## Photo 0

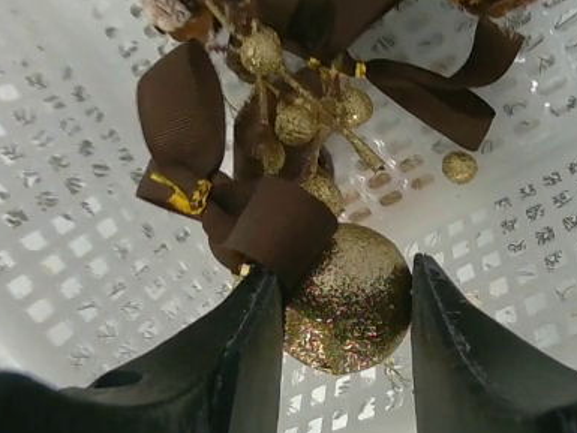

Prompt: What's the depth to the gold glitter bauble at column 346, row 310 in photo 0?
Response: Roughly 13.6 centimeters.

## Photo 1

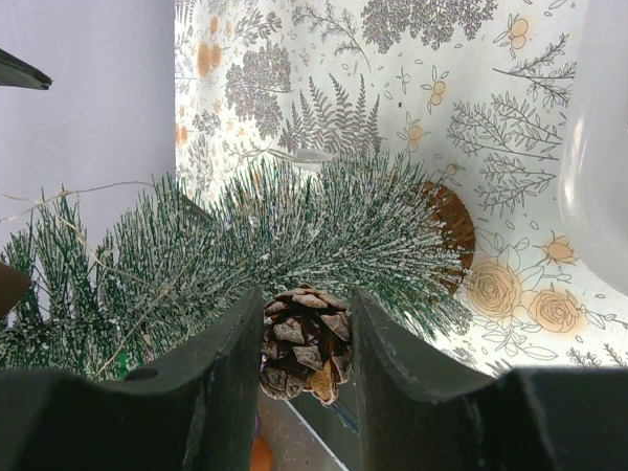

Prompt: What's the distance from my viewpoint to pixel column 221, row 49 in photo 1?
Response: Roughly 54.3 centimeters.

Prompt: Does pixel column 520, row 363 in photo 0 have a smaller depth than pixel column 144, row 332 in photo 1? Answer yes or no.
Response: Yes.

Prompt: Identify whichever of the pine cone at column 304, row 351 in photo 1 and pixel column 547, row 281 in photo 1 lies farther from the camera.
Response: Pixel column 547, row 281 in photo 1.

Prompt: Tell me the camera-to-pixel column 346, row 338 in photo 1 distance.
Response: Roughly 13.4 centimeters.

